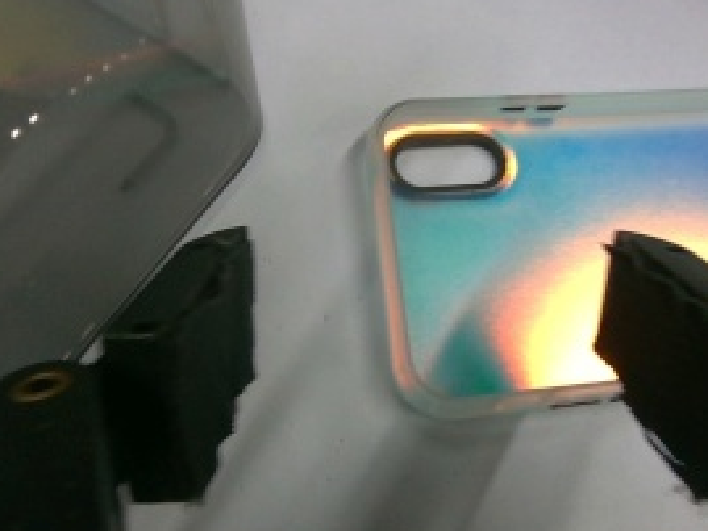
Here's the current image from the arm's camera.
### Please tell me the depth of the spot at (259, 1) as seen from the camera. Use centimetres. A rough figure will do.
It's roughly 16 centimetres from the lens.

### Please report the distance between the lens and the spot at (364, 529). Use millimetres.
It's roughly 113 millimetres from the lens.

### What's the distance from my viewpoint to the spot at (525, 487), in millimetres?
Looks like 117 millimetres.

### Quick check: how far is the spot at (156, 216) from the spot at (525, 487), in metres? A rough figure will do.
Estimated: 0.10 metres.

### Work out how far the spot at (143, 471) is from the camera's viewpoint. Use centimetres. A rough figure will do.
Roughly 7 centimetres from the viewpoint.

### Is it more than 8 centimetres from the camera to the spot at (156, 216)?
yes

